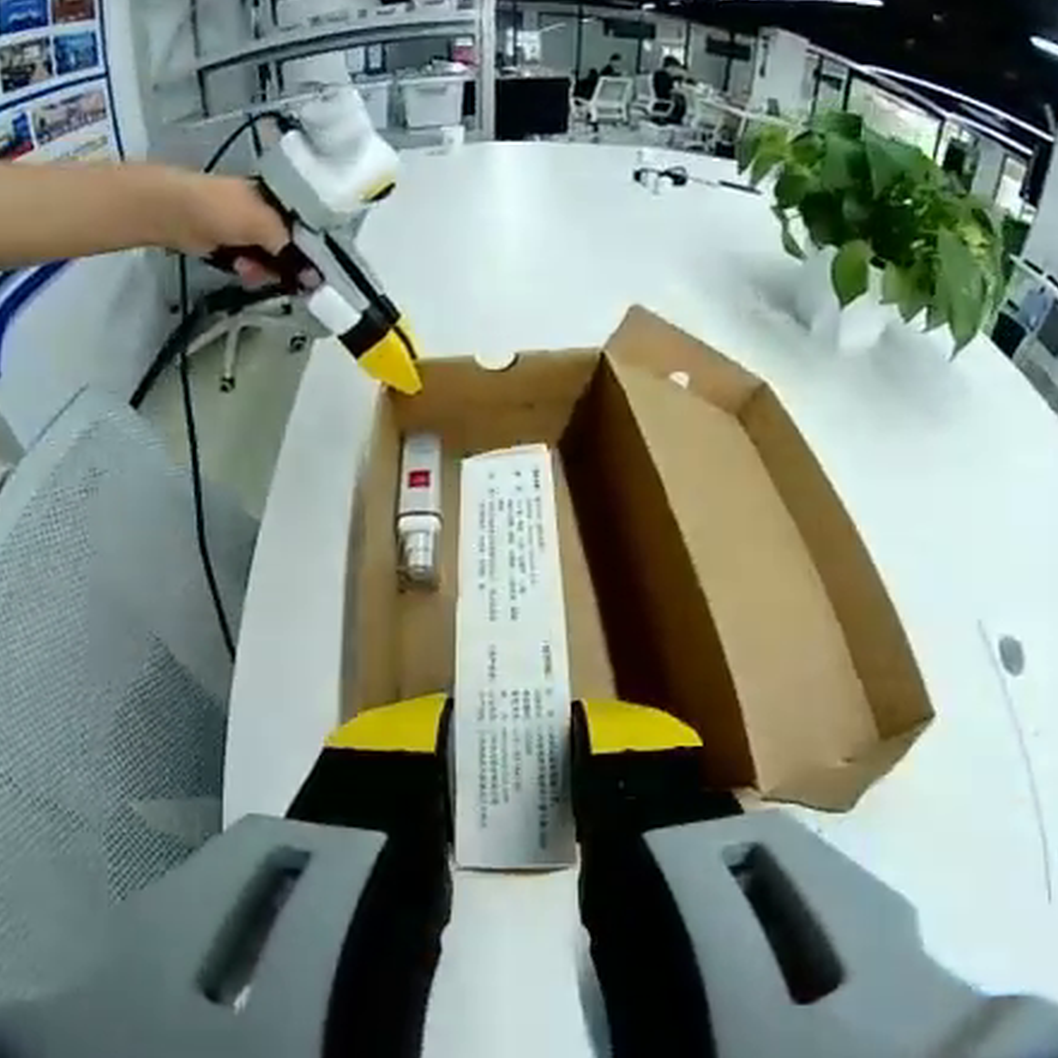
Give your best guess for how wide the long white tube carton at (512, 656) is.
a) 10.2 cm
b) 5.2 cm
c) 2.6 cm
c) 2.6 cm
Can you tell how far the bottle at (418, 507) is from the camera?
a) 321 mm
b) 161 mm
a) 321 mm
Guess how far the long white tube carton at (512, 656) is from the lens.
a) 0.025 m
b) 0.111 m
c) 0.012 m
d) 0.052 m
b) 0.111 m
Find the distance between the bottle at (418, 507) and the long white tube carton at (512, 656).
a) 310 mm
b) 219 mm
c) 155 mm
b) 219 mm
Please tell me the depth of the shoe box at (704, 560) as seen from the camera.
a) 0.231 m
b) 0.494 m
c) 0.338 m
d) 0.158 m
a) 0.231 m
